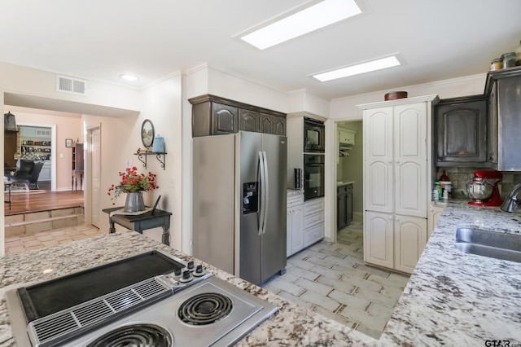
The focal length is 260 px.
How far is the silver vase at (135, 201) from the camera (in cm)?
326.9
